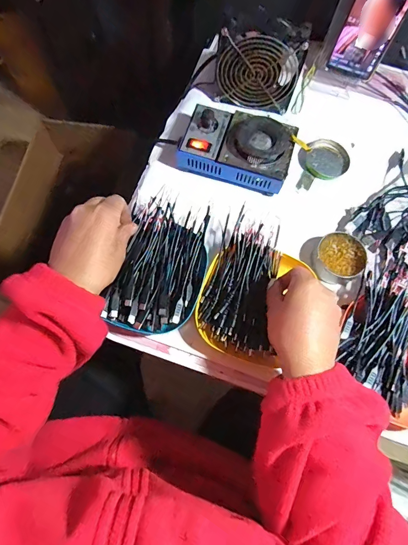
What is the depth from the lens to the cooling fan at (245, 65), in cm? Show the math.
Opposite edges: (208, 57), (299, 78)
Physical size across the line of sight: about 13.5 cm
Size in pixels = sqrt((299 - 208)^2 + (78 - 57)^2) = 93 px
Focal length: about 340 px
Depth = focal length * physical size / size in pixels = 340 * 13.5 / 93 = 49.4 cm
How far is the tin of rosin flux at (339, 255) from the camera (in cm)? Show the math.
Opposite edges: (312, 258), (367, 258)
Physical size across the line of sight: about 7.1 cm
Size in pixels = 367 - 312 = 55 px
Depth = focal length * physical size / size in pixels = 340 * 7.1 / 55 = 43.9 cm
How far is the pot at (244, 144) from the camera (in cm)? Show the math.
Opposite edges: (184, 133), (289, 165)
Physical size across the line of sight: about 15.5 cm
Size in pixels = sqrt((289 - 184)^2 + (165 - 133)^2) = 110 px
Depth = focal length * physical size / size in pixels = 340 * 15.5 / 110 = 47.9 cm
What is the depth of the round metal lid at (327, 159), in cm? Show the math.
Opposite edges: (305, 160), (350, 160)
Physical size across the line of sight: about 6.8 cm
Size in pixels = 350 - 305 = 45 px
Depth = focal length * physical size / size in pixels = 340 * 6.8 / 45 = 51.4 cm
